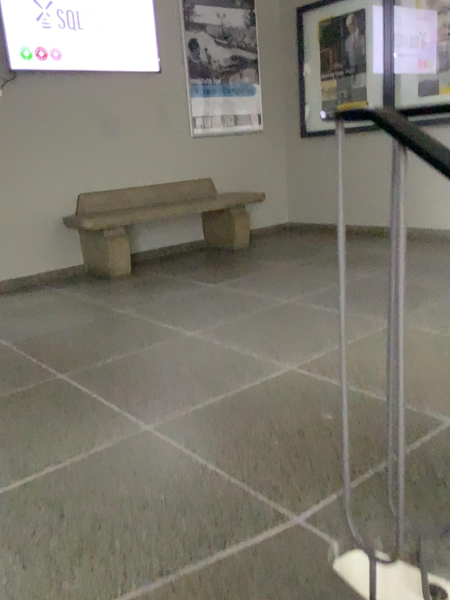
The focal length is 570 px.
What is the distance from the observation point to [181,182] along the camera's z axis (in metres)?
4.95

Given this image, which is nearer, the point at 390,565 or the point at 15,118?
the point at 390,565

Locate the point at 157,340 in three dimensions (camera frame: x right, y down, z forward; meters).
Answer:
(-0.33, 0.20, 2.79)

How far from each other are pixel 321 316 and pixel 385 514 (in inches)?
67.0

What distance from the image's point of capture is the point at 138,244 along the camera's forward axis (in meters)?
4.85

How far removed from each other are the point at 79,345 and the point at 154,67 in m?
2.80

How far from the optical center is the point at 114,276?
13.7 ft

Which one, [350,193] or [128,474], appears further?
[350,193]

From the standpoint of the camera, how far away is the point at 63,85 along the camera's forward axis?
13.8ft

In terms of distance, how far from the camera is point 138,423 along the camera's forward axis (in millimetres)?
1943

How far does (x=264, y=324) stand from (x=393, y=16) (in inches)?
122

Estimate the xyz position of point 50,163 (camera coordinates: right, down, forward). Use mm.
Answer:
(-1302, -1016, 4235)

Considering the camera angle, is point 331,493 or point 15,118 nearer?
point 331,493

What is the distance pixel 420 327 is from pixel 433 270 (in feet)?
3.61

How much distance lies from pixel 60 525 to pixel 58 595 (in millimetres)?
240

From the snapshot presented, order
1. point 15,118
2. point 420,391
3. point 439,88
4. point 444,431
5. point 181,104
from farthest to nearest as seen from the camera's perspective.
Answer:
point 181,104 > point 439,88 > point 15,118 > point 420,391 > point 444,431

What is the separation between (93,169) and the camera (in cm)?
447

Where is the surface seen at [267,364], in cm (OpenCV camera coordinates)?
(18, 27, 238)

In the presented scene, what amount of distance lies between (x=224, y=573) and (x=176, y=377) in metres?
1.15

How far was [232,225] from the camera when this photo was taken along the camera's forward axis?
15.8 ft

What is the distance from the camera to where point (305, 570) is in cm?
121

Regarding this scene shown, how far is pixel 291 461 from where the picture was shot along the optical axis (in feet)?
5.37

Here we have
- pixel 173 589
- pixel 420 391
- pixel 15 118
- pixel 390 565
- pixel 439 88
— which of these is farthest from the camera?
pixel 439 88
